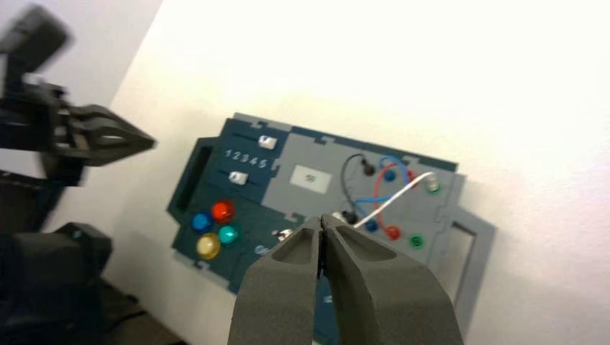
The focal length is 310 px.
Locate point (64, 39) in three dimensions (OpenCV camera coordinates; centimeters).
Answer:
(-22.1, -12.2, 28.0)

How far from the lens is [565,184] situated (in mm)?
317

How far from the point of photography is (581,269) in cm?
29.1

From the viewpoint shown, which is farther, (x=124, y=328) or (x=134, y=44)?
(x=134, y=44)

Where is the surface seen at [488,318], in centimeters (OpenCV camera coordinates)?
(18.7, 15.0, 30.7)

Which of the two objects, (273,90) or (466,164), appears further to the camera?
(273,90)

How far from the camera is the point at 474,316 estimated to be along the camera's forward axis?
311mm

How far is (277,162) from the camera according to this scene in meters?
0.392

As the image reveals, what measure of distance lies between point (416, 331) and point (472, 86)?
39.6 centimetres

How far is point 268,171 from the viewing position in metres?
0.394

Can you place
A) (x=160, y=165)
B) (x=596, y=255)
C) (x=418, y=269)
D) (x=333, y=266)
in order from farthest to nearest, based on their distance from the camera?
(x=160, y=165) > (x=596, y=255) > (x=333, y=266) > (x=418, y=269)

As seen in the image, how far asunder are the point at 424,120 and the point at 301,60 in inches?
9.12

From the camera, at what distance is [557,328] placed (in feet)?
0.931

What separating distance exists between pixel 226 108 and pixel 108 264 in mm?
361

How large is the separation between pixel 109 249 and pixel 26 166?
41.8 centimetres

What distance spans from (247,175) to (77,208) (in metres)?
0.478

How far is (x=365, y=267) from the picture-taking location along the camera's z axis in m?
0.083

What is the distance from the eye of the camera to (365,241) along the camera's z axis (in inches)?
4.05

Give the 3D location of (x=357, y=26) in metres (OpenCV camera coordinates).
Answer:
(0.087, -0.230, 0.487)

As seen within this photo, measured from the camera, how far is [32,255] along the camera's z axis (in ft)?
1.252

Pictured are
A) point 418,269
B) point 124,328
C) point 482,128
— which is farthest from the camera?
point 124,328

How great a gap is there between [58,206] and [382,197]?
717 mm

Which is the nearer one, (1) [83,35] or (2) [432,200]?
(2) [432,200]
